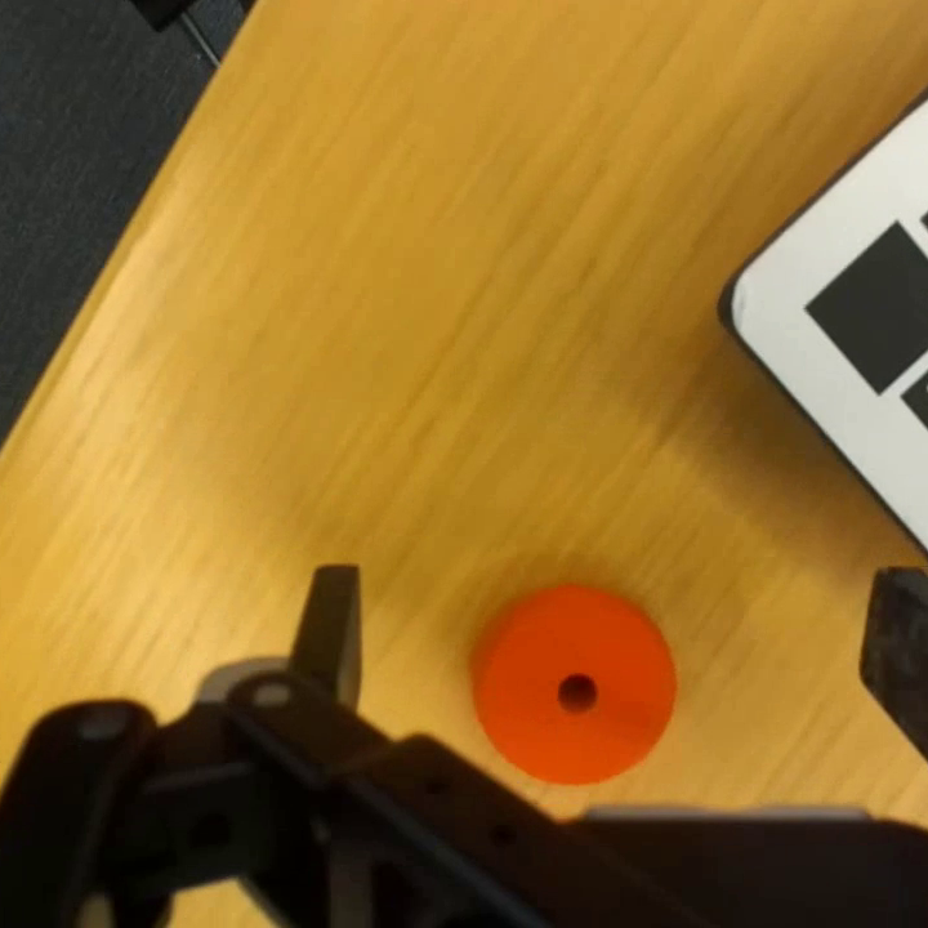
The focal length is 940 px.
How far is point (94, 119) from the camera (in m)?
1.10
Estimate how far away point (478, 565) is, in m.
0.18
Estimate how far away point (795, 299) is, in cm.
15.2
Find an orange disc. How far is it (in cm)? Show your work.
Location: (574, 668)
Endpoints: (479, 716), (668, 653)
Apparent size = sqrt((668 - 479)^2 + (716 - 653)^2) = 199 px
Physical size ≈ 3.6 cm
Depth = focal length * physical size / apparent size = 940 * 3.6 / 199 = 17.0 cm
